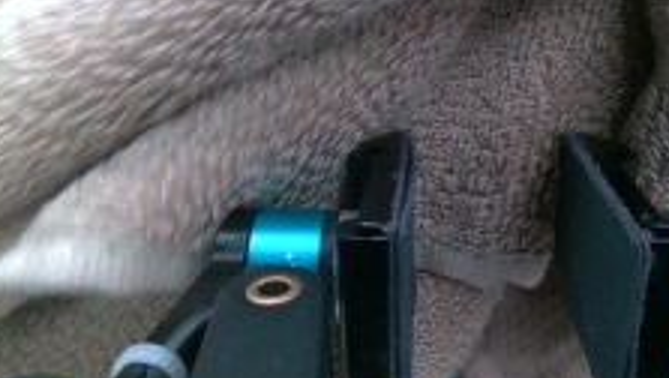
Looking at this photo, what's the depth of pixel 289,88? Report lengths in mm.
I'd say 89 mm.
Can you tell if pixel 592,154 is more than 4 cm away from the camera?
yep
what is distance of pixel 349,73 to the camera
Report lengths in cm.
Around 9.1 cm.
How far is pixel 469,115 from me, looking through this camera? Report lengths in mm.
The camera is 105 mm from pixel 469,115.
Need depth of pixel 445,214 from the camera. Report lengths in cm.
10.9 cm from the camera.
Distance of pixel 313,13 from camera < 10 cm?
yep
